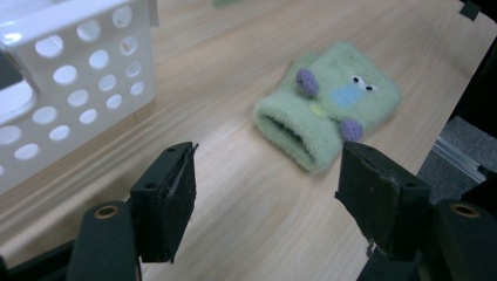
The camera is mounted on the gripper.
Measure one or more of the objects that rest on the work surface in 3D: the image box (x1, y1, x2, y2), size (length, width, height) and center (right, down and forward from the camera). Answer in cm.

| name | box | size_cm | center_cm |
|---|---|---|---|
| green fuzzy sock | [254, 42, 401, 173] | [10.8, 7.7, 2.6] | [5.6, -3.1, 18.5] |

